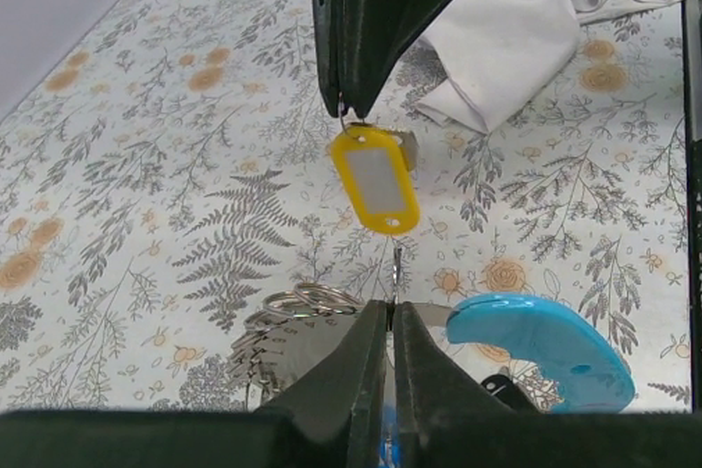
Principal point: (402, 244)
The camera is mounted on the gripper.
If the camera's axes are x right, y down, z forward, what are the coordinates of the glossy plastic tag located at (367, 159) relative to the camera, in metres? [-0.010, -0.025, 0.159]
